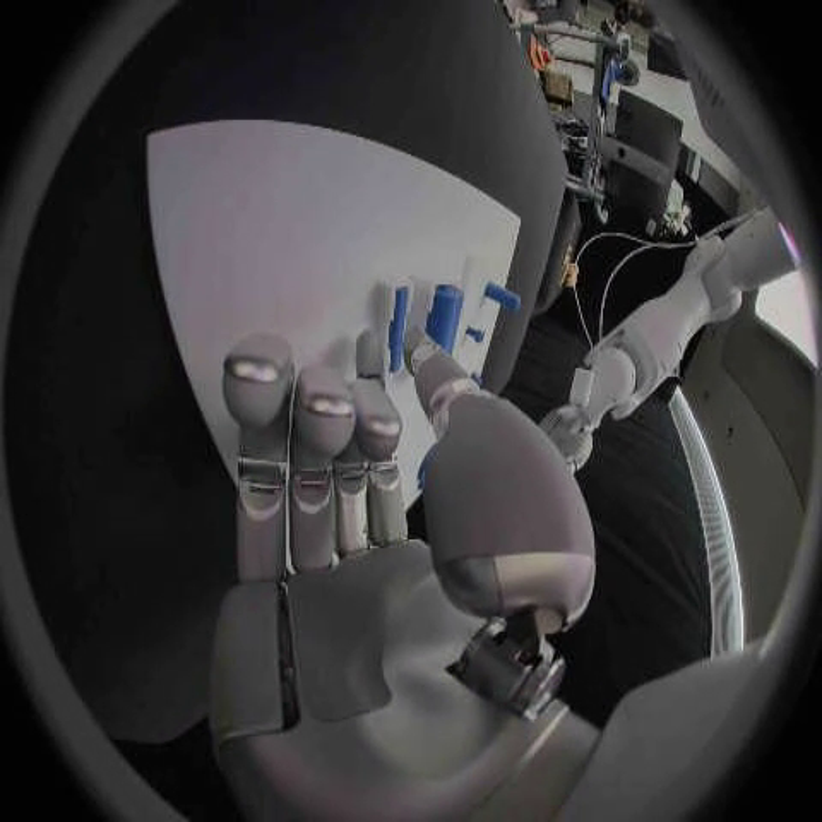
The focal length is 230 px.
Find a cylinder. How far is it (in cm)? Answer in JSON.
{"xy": [446, 315], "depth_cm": 16.0}
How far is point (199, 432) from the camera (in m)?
0.087
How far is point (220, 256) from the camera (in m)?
0.065
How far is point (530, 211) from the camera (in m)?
0.297
